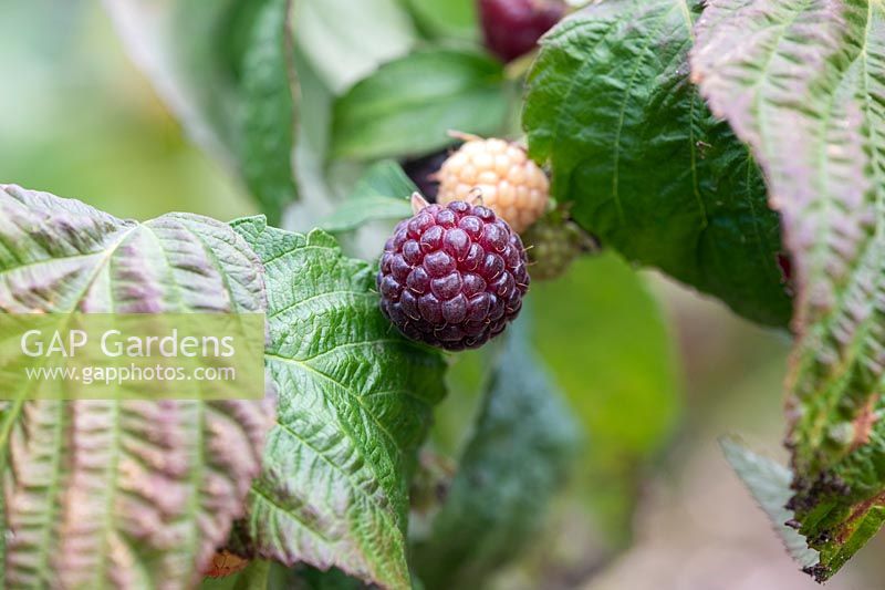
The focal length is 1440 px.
The estimated width of the ripe dark red raspberry near column 453, row 276 is eighteen millimetres.
The real-world length of the unripe pale yellow raspberry near column 496, row 180 comes to approximately fourteen millimetres.
The camera sees the unripe pale yellow raspberry near column 496, row 180 at a depth of one hundred eighty-four millimetres.
The range from the camera to the ripe dark red raspberry near column 453, row 276 is one hundred sixty-eight millimetres.
